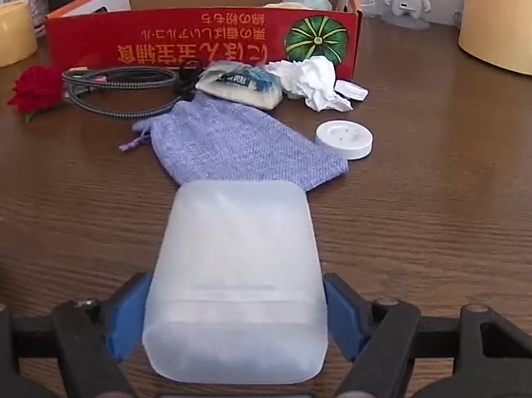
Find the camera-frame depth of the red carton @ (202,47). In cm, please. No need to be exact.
39 cm.
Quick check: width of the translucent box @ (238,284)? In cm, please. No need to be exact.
5 cm.
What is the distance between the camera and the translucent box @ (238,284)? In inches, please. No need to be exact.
5 in.
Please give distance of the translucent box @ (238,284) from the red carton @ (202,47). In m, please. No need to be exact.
0.32 m.
